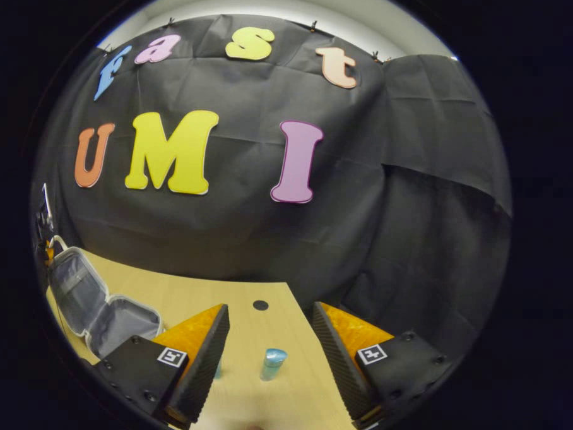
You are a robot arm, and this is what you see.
Range to the small blue bottle at <272, 363>, in m? No need to be exact. Answer in JSON.
Answer:
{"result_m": 0.29}
Find the distance between the spot at <317, 77> and the camera. Measure in m. No need to be exact. Answer in JSON.
Answer:
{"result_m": 0.65}
The spot at <237, 118> — depth, in m? No need to be exact. Answer in JSON.
Answer:
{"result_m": 0.61}
The spot at <283, 82> — depth, in m? No need to be exact. Answer in JSON.
Answer:
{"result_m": 0.62}
How far does the spot at <286, 280> lie from the point of view of this shot, in m? No need to be exact. Answer in JSON.
Answer:
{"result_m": 0.81}
How far is the spot at <390, 93> from the small blue bottle at <272, 363>, in m? No need to be exact. Answer in JSON.
Answer:
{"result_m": 1.22}
From the camera's viewpoint, is the spot at <339, 130> closer in than the spot at <201, 127>? Answer in JSON.
Answer:
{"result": false}
